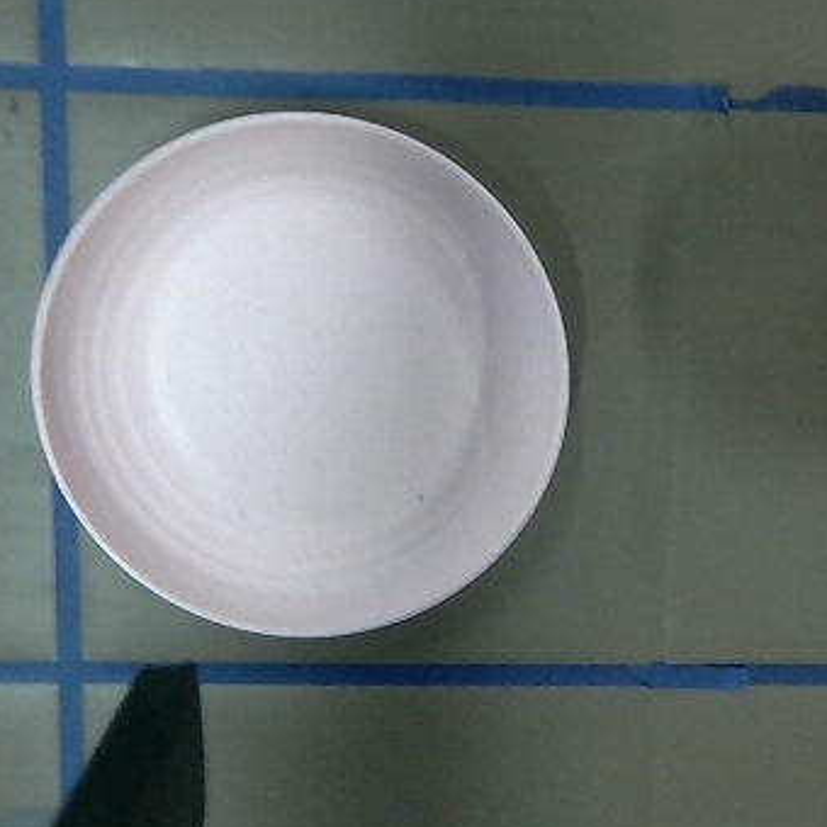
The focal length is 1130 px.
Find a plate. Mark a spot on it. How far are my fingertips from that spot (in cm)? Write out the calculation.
Where the fingertips would meet: pixel (536, 685), depth ≈ 16.0 cm
Plate: pixel (300, 339), depth ≈ 44.4 cm
Forward = object depth - fingertip depth = 44.4 - 16.0 = 28.4 cm
Right of the fingertips ≈ -7.2 cm
Down from the fingertips ≈ -3.3 cm
Total distance = sqrt(forward^2 + right^2 + down^2) = sqrt(28.4^2 + (-7.2)^2 + (-3.3)^2) = 29.5 cm
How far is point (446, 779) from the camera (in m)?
0.481
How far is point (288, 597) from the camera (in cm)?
44.7
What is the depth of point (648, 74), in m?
0.437
